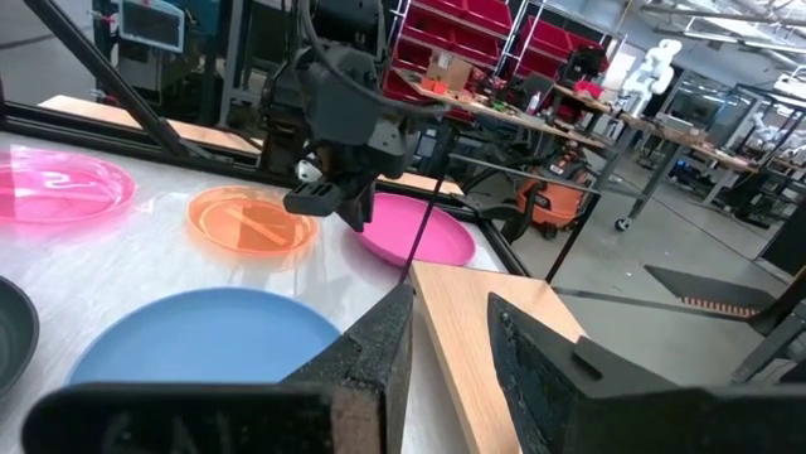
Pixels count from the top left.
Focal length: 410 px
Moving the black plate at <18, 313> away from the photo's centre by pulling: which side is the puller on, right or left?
left
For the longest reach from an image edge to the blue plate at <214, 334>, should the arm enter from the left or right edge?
right
